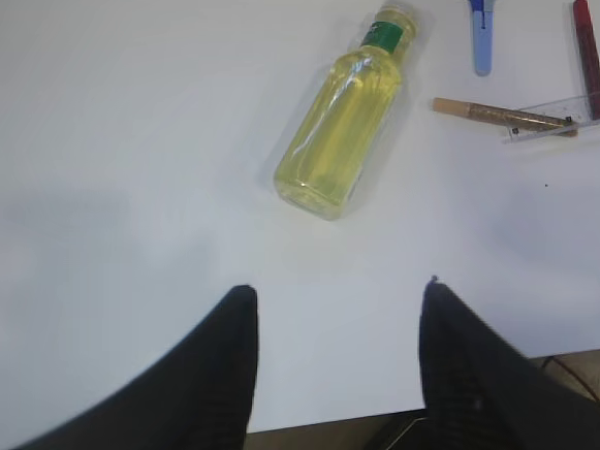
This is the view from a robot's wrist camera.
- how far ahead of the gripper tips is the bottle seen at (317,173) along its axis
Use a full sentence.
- Only counting the approach direction, the bottle seen at (317,173) is forward of the fingertip plane by 26.3 centimeters.
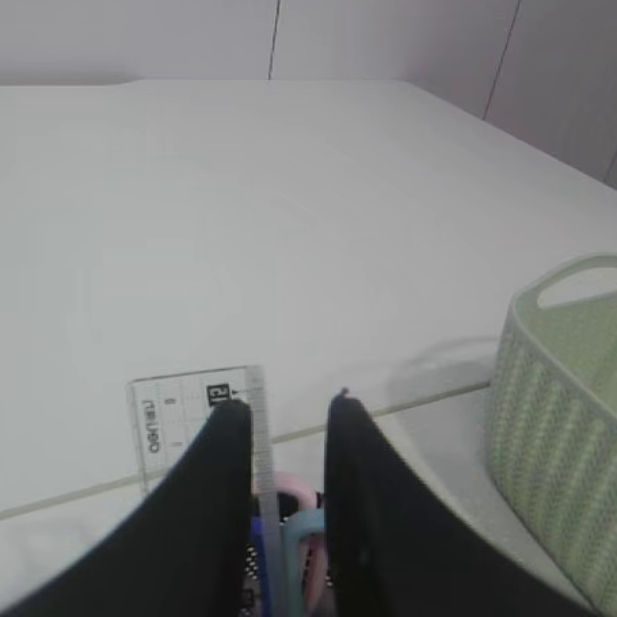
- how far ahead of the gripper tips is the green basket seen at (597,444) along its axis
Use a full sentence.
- Only counting the approach direction, the green basket seen at (597,444) is forward of the fingertip plane by 11.3 centimeters.
